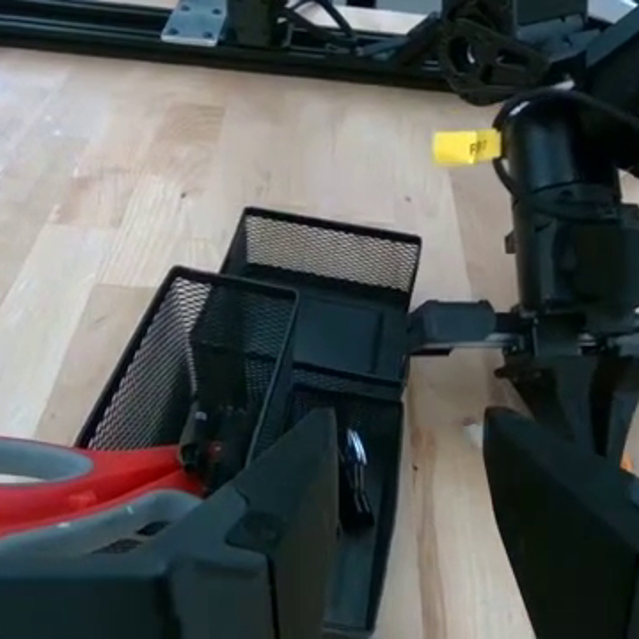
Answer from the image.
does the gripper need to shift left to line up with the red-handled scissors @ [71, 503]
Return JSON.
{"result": true}

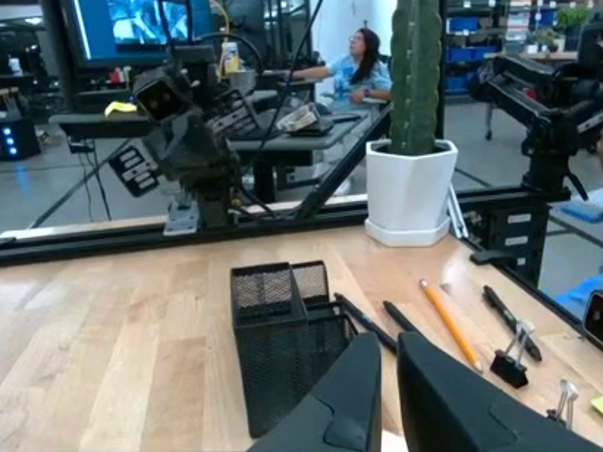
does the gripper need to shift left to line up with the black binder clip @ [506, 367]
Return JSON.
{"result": false}

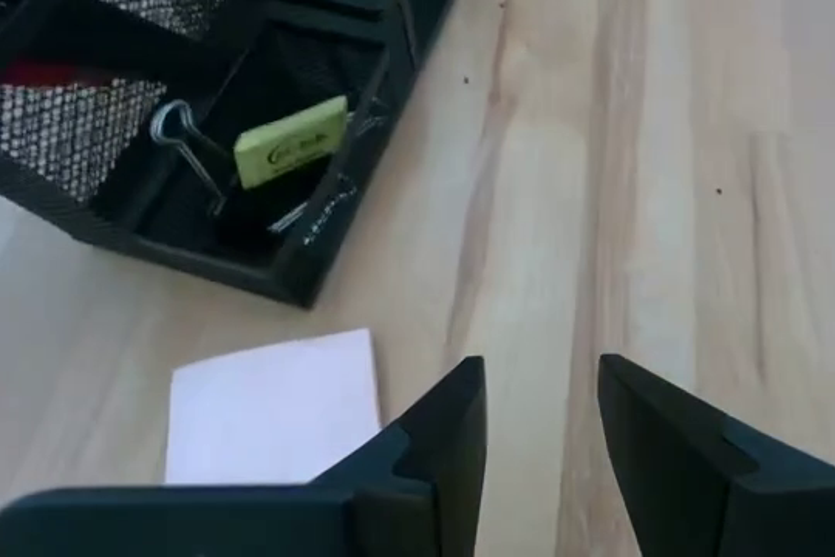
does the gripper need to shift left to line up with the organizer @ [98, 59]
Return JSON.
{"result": true}

